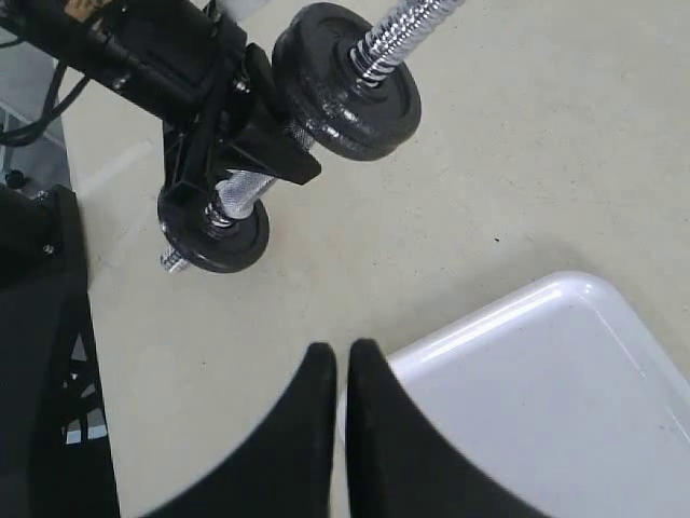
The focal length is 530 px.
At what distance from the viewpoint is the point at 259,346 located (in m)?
0.42

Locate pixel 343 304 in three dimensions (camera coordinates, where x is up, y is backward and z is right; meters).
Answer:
(-0.053, -0.413, 0.000)

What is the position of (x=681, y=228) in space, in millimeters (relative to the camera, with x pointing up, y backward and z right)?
(5, -348, 219)

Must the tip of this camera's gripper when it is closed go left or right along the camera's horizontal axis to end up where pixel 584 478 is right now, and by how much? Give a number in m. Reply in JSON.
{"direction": "right", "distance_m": 0.138}

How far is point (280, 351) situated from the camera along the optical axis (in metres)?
0.41

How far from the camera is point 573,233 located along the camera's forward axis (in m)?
0.37

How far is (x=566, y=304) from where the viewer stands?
0.35 metres

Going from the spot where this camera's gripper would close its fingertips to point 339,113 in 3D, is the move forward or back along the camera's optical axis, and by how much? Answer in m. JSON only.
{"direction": "forward", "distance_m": 0.130}

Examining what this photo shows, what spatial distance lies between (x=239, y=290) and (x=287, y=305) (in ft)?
0.16

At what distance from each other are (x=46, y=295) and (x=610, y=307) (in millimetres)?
449

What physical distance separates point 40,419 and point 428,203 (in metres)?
0.38

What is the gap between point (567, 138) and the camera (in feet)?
1.33

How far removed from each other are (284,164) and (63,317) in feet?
0.97

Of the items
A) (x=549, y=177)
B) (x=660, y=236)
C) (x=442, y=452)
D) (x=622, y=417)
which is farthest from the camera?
(x=549, y=177)

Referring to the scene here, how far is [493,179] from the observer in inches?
16.31

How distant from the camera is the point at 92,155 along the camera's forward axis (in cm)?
61.4

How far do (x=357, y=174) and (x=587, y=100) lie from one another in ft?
0.62

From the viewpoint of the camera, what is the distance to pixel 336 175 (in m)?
0.47

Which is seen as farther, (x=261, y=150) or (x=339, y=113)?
(x=261, y=150)

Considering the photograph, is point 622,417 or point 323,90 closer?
point 323,90

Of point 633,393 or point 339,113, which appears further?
point 633,393

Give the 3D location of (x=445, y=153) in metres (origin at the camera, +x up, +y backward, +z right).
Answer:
(0.069, -0.441, 0.084)

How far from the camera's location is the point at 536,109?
0.43 meters

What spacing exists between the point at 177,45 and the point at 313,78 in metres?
0.07

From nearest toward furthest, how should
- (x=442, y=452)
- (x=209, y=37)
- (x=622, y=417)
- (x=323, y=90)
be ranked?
(x=442, y=452) → (x=323, y=90) → (x=209, y=37) → (x=622, y=417)

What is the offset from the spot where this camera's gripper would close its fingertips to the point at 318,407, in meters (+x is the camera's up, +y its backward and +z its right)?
(0.004, 0.033, -0.004)

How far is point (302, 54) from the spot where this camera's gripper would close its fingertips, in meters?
0.17
